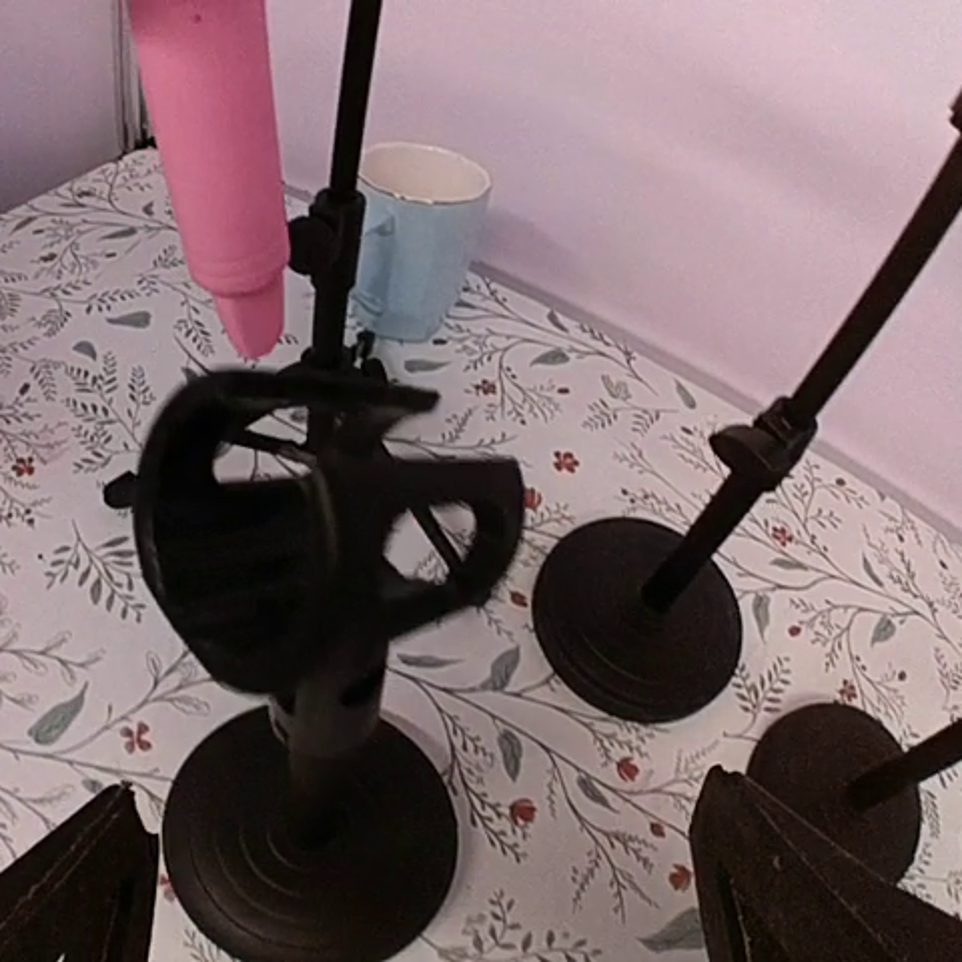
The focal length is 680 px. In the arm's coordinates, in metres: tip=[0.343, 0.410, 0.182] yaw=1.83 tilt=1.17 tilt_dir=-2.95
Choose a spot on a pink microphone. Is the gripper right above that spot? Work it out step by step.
Pink microphone: pixel (201, 49)
Where the gripper would land: (361, 916)
Error right in the picture ≈ -0.056 m
Error up in the picture ≈ 0.135 m
Picture right, in the arm's axes = (cos(yaw), sin(yaw)) = (cos(1.83), sin(1.83)) = (-0.256, 0.967)
Picture up, in the arm's axes = (-sin(yaw), cos(yaw)) = (-0.967, -0.256)
Move = error right × picture right + error up × picture up = -0.056 × (-0.256, 0.967) + 0.135 × (-0.967, -0.256) = (-0.116, -0.089) m
Goal = tip + move = (0.343, 0.410) + (-0.116, -0.089) = (0.227, 0.321) m
Length of the move = √((-0.116)² + (-0.089)²) = 0.146 m
Lined up (within 0.02 m)? 0.146 ≥ 0.02, so no
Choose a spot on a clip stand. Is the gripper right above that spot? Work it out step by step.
Clip stand: pixel (638, 620)
Where the gripper would land: (361, 916)
Error right in the picture ≈ 0.125 m
Error up in the picture ≈ 0.127 m
Picture right, in the arm's axes = (cos(yaw), sin(yaw)) = (cos(1.83), sin(1.83)) = (-0.256, 0.967)
Picture up, in the arm's axes = (-sin(yaw), cos(yaw)) = (-0.967, -0.256)
Move = error right × picture right + error up × picture up = 0.125 × (-0.256, 0.967) + 0.127 × (-0.967, -0.256) = (-0.155, 0.088) m
Goal = tip + move = (0.343, 0.410) + (-0.155, 0.088) = (0.188, 0.498) m
Length of the move = √((-0.155)² + 0.088²) = 0.178 m
Lined up (within 0.02 m)? 0.178 ≥ 0.02, so no
